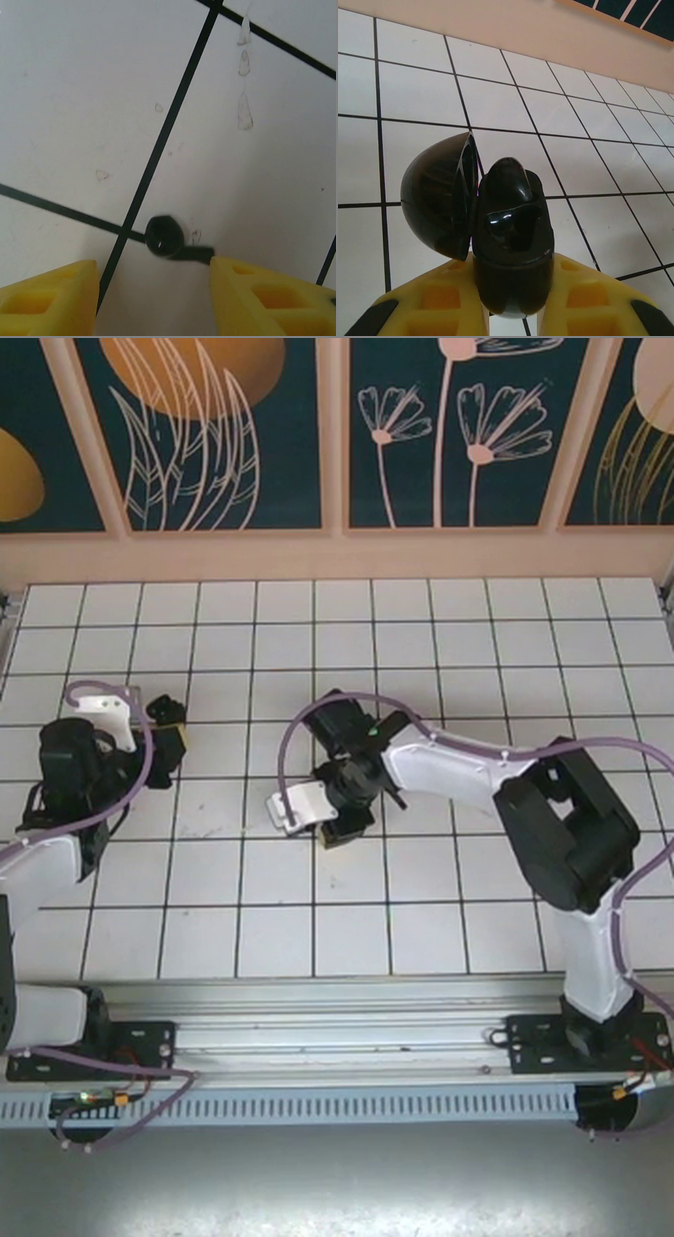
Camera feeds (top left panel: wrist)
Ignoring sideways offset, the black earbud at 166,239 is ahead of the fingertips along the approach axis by 2cm.
